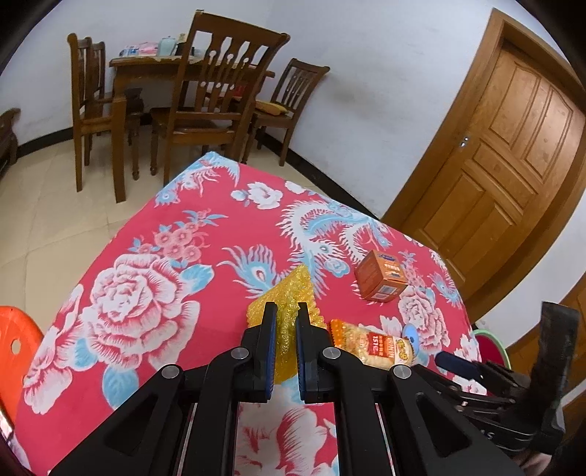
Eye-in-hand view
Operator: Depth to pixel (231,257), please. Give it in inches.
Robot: Approximately 9.4 in.
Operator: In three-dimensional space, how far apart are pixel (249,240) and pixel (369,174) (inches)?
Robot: Approximately 54.5 in.
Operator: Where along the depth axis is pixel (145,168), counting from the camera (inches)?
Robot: Approximately 46.6 in.
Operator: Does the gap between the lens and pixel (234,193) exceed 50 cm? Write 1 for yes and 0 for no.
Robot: 0
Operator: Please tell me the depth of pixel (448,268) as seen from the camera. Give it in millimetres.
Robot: Approximately 1343 mm.
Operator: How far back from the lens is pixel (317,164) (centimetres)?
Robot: Approximately 168.3 cm.
